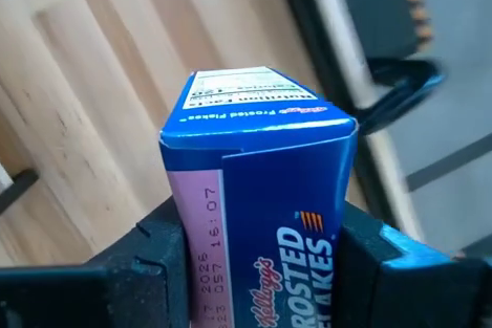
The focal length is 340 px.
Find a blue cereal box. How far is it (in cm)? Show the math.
Location: (257, 192)
Opposite edges: (172, 197), (344, 197)
Size in pixels = 344 - 172 = 172 px
Physical size ≈ 3.6 cm
Distance from the camera = focal length * physical size / size in pixels = 340 * 3.6 / 172 = 7.1 cm
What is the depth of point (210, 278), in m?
0.078
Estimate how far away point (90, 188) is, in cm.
29.3
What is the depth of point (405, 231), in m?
0.332
